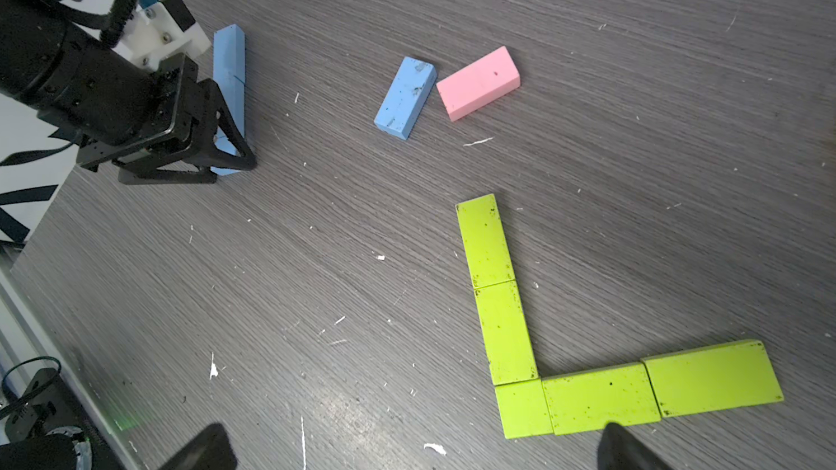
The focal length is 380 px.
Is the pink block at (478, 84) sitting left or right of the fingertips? right
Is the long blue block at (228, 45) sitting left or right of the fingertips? left
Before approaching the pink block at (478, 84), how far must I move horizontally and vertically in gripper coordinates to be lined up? right 4.1 centimeters; up 4.8 centimeters
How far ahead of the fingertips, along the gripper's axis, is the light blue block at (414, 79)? 27.0 centimeters
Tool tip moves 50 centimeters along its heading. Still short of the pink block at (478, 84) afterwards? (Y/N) N
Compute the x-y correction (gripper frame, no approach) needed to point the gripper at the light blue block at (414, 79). left 1.0 centimeters; up 4.9 centimeters
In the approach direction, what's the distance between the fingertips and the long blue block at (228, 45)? 36.7 centimeters
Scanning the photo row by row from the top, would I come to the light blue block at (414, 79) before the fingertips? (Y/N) Y
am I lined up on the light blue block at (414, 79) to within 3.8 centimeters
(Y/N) N
